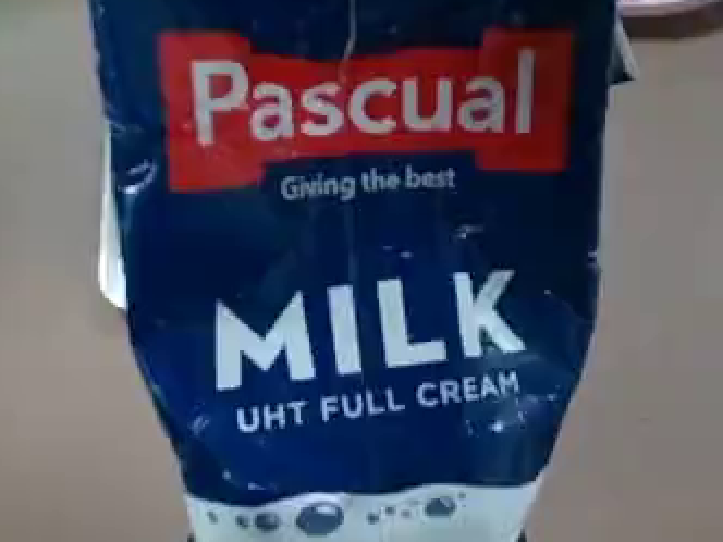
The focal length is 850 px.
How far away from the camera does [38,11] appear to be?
68.8 cm

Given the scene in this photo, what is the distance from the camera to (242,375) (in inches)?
4.03

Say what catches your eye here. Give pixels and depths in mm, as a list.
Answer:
- milk carton [362, 205]: 99 mm

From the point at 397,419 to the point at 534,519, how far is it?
0.975 feet

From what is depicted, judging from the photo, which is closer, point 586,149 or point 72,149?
point 586,149

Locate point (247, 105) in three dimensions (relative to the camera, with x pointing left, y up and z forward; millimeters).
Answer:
(13, 19, 94)

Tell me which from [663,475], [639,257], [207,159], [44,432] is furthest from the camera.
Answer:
[44,432]

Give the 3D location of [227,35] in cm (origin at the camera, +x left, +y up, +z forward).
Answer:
(1.4, 2.6, 9.1)

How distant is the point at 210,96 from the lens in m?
0.093

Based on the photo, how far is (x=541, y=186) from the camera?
99mm

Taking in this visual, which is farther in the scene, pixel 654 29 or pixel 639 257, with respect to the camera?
pixel 654 29

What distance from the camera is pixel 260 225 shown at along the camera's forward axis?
0.323 ft

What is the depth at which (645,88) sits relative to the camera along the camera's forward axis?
1.555 feet

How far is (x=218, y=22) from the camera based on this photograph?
0.298 ft

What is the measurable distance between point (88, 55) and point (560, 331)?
1.991ft

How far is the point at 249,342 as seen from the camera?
4.00 inches

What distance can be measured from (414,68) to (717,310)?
1.142 feet

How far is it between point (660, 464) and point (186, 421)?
0.317 m
